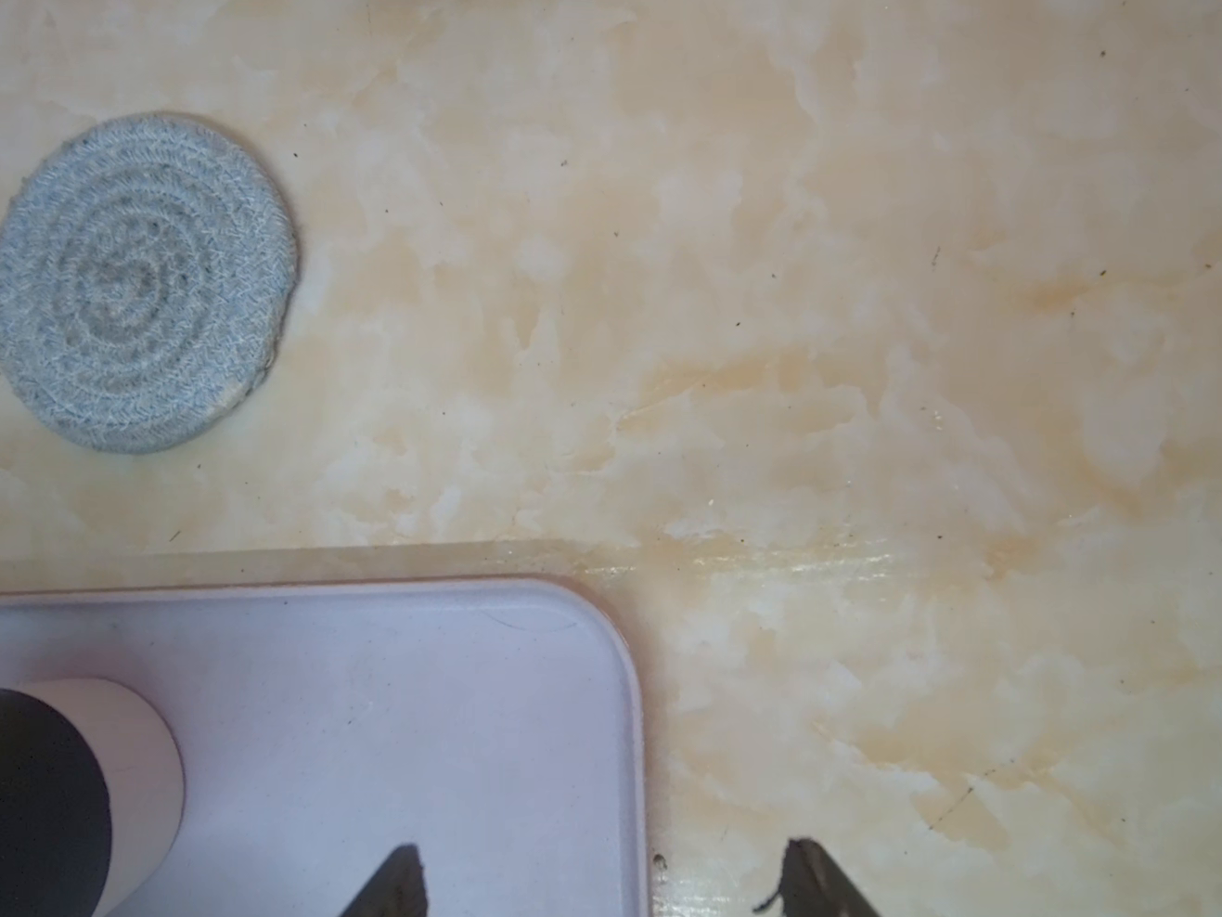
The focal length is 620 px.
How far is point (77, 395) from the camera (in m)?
0.206
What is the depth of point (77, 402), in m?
0.206
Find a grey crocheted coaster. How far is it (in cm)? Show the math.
Pixel: (145, 248)
Opposite edges: (90, 447), (188, 119)
Size in pixels = sqrt((188 - 90)^2 + (447 - 119)^2) = 342 px
Actual size ≈ 10.6 cm
Distance = focal length * actual size / size in pixels = 620 * 10.6 / 342 = 19.2 cm
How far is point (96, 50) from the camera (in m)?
0.217
